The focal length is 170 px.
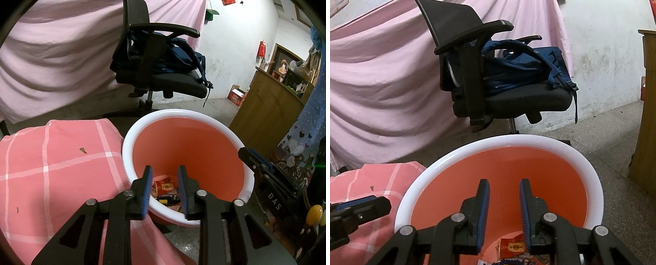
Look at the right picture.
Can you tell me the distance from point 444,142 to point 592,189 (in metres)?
0.988

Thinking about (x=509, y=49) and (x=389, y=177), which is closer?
(x=389, y=177)

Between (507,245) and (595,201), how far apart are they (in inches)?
11.73

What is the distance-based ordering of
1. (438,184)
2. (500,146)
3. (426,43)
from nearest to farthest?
(438,184) < (500,146) < (426,43)

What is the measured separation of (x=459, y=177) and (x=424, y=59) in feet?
2.497

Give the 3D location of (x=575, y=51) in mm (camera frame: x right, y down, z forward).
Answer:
(601, -614, 1049)

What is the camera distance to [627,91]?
1330 mm

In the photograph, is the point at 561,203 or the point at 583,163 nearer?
the point at 583,163

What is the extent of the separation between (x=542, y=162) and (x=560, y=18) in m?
1.009

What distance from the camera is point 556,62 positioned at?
0.509 metres

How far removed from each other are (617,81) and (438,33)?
1.575 m

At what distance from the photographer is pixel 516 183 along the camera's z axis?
0.314 metres

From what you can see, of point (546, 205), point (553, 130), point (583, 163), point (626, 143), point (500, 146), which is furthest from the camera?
point (553, 130)

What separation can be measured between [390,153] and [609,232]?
1.093 meters

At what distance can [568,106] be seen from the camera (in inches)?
17.33

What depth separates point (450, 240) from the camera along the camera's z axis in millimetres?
60

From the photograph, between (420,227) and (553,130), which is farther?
(553,130)

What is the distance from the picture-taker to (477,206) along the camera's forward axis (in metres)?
0.087

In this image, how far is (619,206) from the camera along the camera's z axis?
53.8cm

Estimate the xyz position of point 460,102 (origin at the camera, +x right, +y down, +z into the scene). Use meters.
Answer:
(-0.112, -0.106, 0.578)

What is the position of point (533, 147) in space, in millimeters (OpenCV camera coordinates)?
(68, 25, 280)

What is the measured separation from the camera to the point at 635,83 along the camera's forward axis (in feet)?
4.339

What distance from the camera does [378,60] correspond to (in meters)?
0.737
